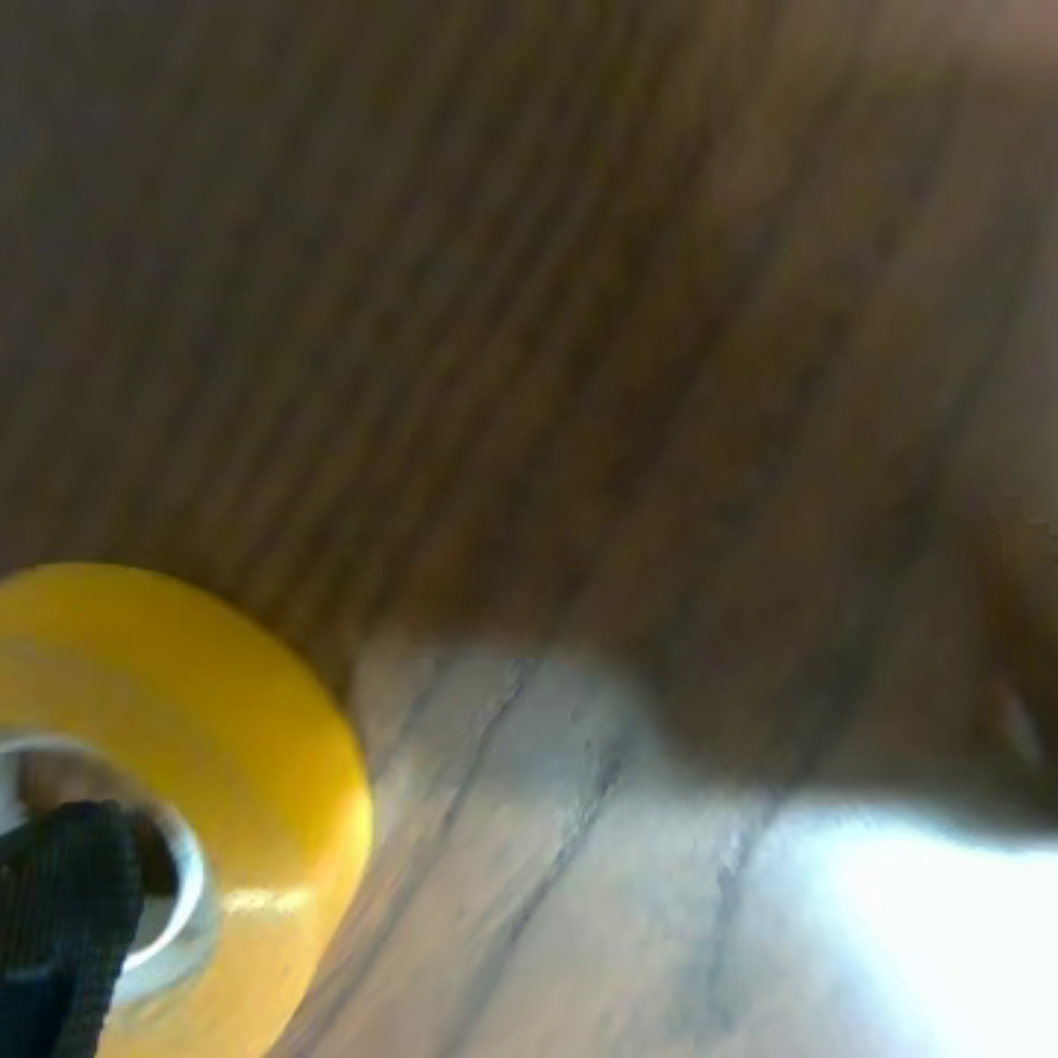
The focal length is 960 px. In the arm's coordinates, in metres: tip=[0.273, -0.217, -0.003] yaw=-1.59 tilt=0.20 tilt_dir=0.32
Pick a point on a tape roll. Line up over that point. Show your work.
Tape roll: at (92, 662)
Spot straight below the gripper: (595, 827)
Error right in the picture ≈ -0.044 m
Error up in the picture ≈ 0.024 m
Picture right, in the arm's axes = (cos(yaw), sin(yaw)) = (cos(-1.59), sin(-1.59)) = (-0.019, -1.000)
Picture up, in the arm's axes = (-sin(yaw), cos(yaw)) = (1.000, -0.019)
Move = error right * picture right + error up * picture up = -0.044 * (-0.019, -1.000) + 0.024 * (1.000, -0.019) = (0.025, 0.044) m
Target = tip + move = (0.273, -0.217) + (0.025, 0.044) = (0.298, -0.173) m
Distance to move = sqrt(0.025^2 + 0.044^2) = 0.051 m
Lined up to begin with (within 0.02 m)? 0.051 >= 0.02, so no
